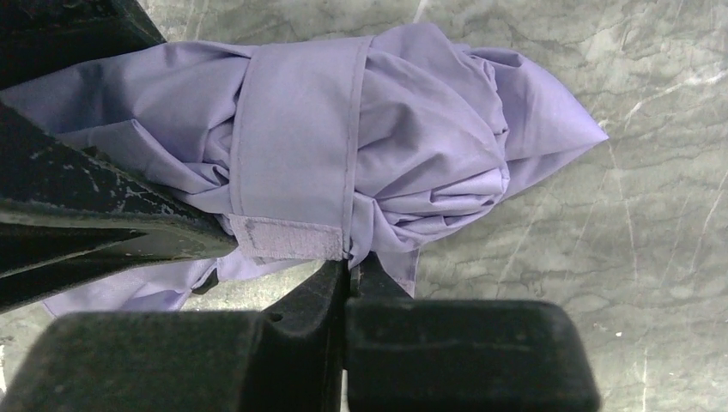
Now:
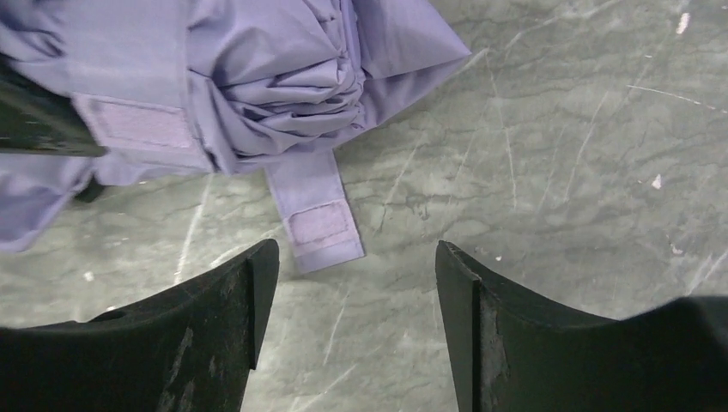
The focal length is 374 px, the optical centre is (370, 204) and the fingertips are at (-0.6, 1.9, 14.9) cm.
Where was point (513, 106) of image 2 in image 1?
[634, 177]
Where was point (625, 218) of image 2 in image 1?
out of view
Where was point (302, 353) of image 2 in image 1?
out of view
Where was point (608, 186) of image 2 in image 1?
out of view
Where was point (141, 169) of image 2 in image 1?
[265, 266]
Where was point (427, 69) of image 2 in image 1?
[556, 153]
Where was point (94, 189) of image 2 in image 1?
[210, 283]
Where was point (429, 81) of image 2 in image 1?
[555, 163]
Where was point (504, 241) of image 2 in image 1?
[624, 316]
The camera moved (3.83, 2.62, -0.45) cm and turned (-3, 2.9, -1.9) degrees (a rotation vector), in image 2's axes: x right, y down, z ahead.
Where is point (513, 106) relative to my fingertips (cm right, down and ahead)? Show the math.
Match in image 1: (634, 177)
Lens distortion: small
Without the rotation = (634, 177) rotated by (3, -2.9, 1.9) degrees = (609, 167)
Parallax in x = 609 - 513 = 96 px
Pixels from centre = 609 - 370 = 239 px
Depth = (focal length * move right - pixels from centre * move ahead) / parallax = (374 * 3.83 - 239 * (-0.45)) / 96 = (1432.42 - (-107.55)) / 96 = 1539.97 / 96 = 16.0 cm
Right of the camera = (x - centre x) * depth / focal length = (513 - 370) * 16.0 / 374 = 6.1 cm
Down from the camera = (y - centre y) * depth / focal length = (106 - 204) * 16.0 / 374 = -4.2 cm
From the fingertips = (right, down, depth) - fingertips = (6.1, -4.2, 16.0) - (-0.6, 1.9, 14.9) = (6.7, -6.1, 1.1) cm
Between the fingers? no
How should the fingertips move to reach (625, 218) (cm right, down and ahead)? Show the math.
Match in image 1: out of view, so can't triangulate
Depth by eye ~ 17.1 cm
Right of the camera ~ 11.8 cm
Down from the camera ~ 0.7 cm
From the fingertips = (right, down, depth) - fingertips = (11.8, 0.7, 17.1) - (-0.6, 1.9, 14.9) = (12.4, -1.2, 2.2) cm
Between the fingers? no
